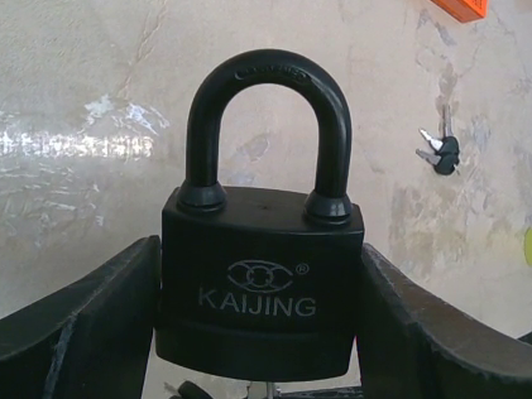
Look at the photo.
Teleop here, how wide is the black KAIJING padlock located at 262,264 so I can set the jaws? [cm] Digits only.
5.1
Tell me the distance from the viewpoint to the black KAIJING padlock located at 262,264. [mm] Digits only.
121
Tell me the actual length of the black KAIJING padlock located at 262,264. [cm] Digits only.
8.2
